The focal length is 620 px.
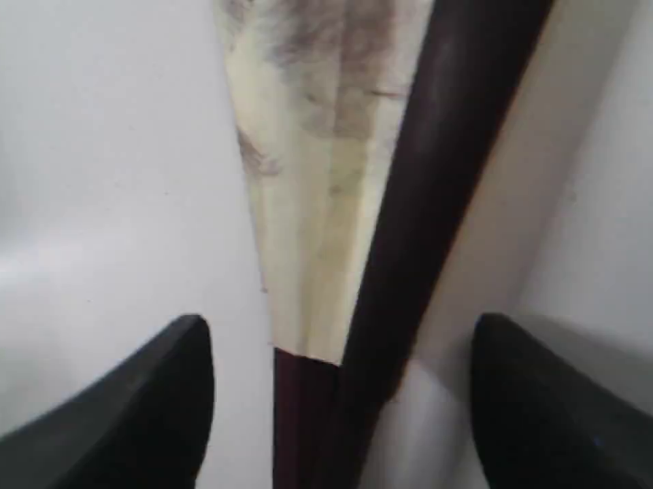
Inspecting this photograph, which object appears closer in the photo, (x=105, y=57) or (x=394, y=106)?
(x=394, y=106)

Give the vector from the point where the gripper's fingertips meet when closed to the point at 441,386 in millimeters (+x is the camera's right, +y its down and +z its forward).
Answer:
(23, 9, 21)

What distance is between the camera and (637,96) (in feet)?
0.314

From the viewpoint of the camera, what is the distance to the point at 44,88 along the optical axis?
0.286 metres

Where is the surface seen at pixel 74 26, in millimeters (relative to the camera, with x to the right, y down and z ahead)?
(-99, -86, 243)

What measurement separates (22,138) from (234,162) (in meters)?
0.199

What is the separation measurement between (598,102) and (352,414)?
83 millimetres

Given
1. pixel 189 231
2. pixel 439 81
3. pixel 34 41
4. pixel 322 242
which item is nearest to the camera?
pixel 439 81

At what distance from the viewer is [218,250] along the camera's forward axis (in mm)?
202

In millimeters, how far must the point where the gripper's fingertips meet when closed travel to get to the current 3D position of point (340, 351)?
14

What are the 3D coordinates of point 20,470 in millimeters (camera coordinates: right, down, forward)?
(-31, 23, 66)

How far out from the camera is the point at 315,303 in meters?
0.135

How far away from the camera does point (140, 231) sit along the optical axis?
0.243 metres

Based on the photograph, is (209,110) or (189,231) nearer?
(209,110)

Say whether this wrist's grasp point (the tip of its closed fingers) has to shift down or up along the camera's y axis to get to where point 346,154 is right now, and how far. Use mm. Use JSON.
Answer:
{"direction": "up", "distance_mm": 41}

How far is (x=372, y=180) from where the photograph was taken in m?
0.119

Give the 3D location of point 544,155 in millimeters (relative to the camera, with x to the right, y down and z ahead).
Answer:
(39, -16, 110)

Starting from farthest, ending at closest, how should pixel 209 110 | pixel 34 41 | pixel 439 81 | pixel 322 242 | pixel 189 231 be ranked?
pixel 34 41 → pixel 189 231 → pixel 209 110 → pixel 322 242 → pixel 439 81

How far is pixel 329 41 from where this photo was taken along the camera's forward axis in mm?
113

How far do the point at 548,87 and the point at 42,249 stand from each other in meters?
0.314

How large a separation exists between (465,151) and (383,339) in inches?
1.70

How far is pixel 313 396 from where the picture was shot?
0.144 meters

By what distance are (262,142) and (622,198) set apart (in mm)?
71

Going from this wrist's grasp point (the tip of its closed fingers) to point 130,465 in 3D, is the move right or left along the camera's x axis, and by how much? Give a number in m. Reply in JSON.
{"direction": "left", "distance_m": 0.027}

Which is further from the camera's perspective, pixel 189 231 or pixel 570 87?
pixel 189 231

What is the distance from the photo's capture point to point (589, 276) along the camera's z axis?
10.9 centimetres

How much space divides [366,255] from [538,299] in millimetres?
34
